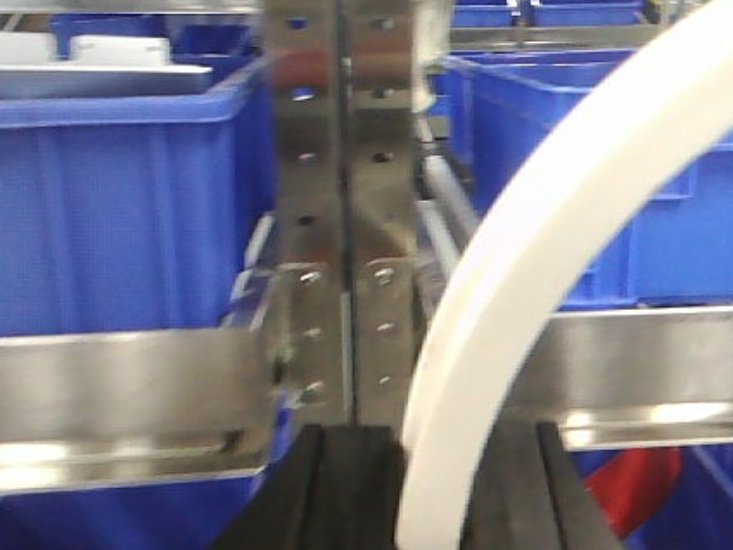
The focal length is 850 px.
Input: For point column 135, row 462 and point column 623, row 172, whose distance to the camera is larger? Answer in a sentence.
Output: Ranking point column 135, row 462 and point column 623, row 172 by depth, the farther comes out as point column 135, row 462.
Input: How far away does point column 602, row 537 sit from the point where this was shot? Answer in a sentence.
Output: The scene depth at point column 602, row 537 is 84 mm.
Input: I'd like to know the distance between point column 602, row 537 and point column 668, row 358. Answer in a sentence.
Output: The vector from point column 602, row 537 to point column 668, row 358 has a length of 533 mm.
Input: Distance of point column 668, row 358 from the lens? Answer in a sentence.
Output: The z-distance from the camera to point column 668, row 358 is 583 mm.
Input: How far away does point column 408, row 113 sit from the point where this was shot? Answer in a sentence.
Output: From where the picture was taken, point column 408, row 113 is about 597 mm away.
